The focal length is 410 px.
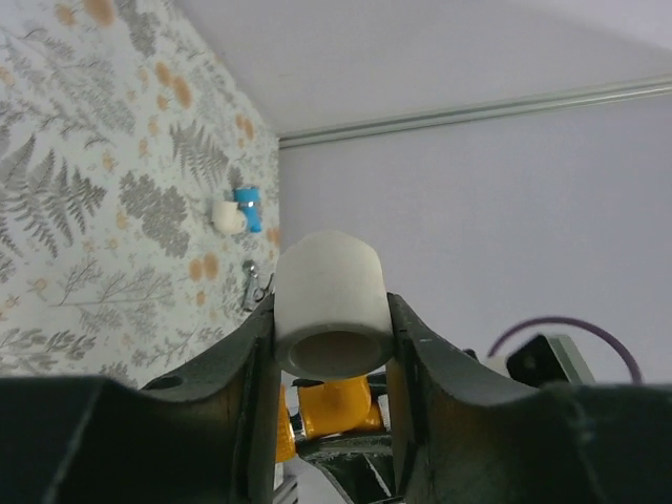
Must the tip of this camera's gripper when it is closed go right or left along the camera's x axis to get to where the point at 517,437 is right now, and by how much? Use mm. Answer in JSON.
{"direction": "right", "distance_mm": 21}

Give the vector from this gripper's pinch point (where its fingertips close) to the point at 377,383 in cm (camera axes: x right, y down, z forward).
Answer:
(2.2, 5.5, 8.5)

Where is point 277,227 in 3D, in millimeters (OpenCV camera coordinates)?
(-135, -54, 861)

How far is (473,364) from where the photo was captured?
0.087 m

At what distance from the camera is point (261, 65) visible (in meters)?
0.701

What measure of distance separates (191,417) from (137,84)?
0.506 metres

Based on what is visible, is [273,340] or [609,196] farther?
[609,196]

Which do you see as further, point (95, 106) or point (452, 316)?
point (452, 316)

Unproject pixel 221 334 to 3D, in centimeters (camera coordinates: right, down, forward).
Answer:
(-17.5, 11.7, 59.3)

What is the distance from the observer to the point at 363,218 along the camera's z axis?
891mm

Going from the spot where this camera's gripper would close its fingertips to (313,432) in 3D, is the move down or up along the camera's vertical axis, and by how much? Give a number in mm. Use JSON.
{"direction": "down", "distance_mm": 67}

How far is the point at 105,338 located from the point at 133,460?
40.0 centimetres

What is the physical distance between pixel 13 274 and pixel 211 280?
284 mm

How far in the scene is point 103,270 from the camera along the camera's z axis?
0.387 meters

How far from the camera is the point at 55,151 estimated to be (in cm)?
34.7

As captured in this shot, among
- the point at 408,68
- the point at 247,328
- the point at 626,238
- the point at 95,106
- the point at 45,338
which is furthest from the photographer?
the point at 626,238

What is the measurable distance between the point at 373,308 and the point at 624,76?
3.083 ft

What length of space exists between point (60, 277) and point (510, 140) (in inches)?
32.59

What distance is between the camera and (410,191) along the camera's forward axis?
2.900 ft

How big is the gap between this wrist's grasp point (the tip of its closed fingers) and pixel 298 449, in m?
0.092

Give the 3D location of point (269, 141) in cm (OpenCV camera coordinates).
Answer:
(-15.2, -23.3, 85.7)

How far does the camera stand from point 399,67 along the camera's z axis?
731 mm

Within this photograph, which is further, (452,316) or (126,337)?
(452,316)

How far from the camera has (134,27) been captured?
46.4 centimetres

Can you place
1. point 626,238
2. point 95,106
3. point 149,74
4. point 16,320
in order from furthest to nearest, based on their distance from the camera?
point 626,238 → point 149,74 → point 95,106 → point 16,320

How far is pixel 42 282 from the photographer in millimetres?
325

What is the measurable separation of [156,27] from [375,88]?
40.9cm
